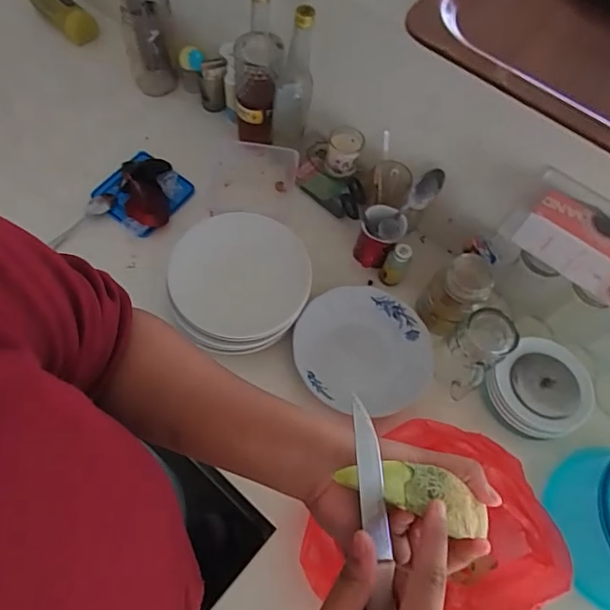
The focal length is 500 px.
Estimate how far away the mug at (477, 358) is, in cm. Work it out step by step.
Opposite edges: (507, 315), (443, 381)
True size ~ 13.0 cm
Apparent size = sqrt((507 - 443)**2 + (381 - 315)**2) = 92 px
Distance = focal length * true size / apparent size = 500 * 13.0 / 92 = 70.7 cm
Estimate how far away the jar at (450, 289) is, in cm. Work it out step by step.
Opposite edges: (422, 321), (488, 262)
True size ~ 12.9 cm
Apparent size = sqrt((488 - 422)**2 + (321 - 262)**2) = 89 px
Distance = focal length * true size / apparent size = 500 * 12.9 / 89 = 72.5 cm
